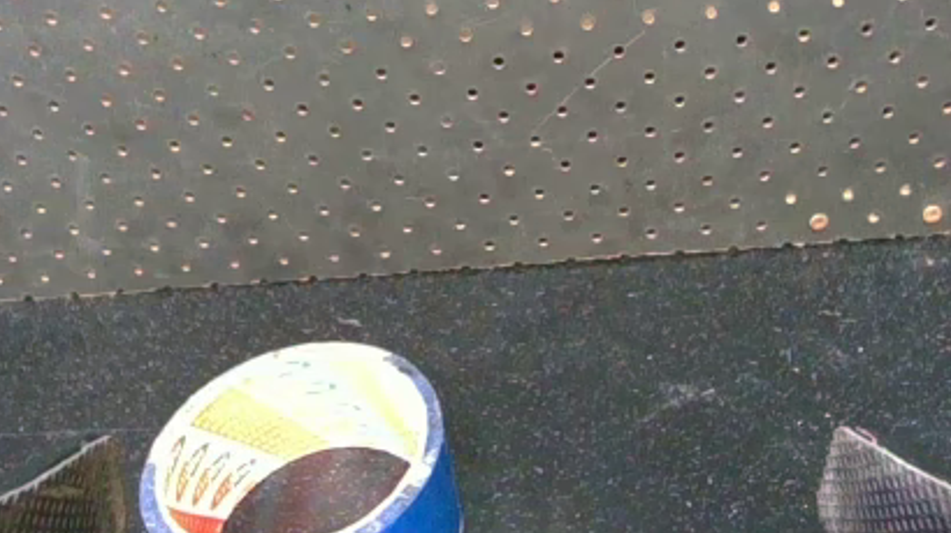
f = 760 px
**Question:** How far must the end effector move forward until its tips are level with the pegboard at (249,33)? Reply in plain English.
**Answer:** Close to 24.9 cm.

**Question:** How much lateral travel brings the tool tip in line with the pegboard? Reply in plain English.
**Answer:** Looks like 10.2 cm to the left.

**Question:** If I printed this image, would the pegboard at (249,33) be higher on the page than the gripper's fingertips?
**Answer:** Yes.

